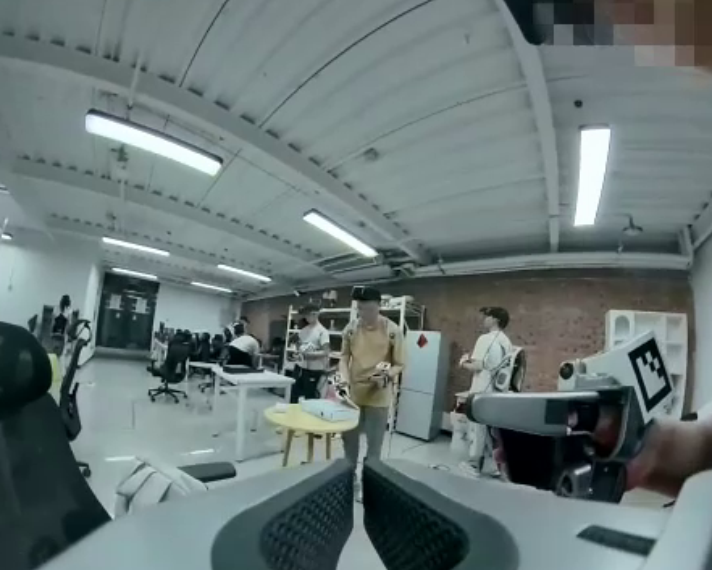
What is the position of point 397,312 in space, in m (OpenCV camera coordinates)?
(0.678, 0.432, 3.878)

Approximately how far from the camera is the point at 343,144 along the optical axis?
2203mm

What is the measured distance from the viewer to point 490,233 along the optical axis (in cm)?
323.7

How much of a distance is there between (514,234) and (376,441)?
3194mm

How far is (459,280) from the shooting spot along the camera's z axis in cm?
386.2

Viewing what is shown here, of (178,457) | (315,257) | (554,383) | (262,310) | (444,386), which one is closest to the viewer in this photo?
(178,457)

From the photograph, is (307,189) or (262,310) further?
(262,310)

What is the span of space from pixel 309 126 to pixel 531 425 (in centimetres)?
245.9

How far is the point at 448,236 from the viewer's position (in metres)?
3.592

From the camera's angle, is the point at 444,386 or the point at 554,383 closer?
the point at 554,383

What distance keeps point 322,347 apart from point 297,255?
7.461 feet

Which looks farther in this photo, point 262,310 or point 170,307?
point 262,310

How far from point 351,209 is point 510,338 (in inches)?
109.27

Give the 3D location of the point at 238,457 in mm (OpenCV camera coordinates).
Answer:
(-1147, 1598, 1805)

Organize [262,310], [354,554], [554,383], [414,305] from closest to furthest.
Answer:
[354,554] < [554,383] < [414,305] < [262,310]

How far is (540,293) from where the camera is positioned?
298.8 cm

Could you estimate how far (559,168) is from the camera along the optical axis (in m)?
1.845

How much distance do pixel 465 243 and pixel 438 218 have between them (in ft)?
2.599

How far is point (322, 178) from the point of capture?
2526 millimetres

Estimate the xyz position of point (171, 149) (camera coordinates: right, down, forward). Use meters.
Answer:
(-1.495, -1.197, 1.690)

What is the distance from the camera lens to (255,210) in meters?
3.468

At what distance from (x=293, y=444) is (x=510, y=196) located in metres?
3.755

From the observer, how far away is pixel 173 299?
5.306 metres
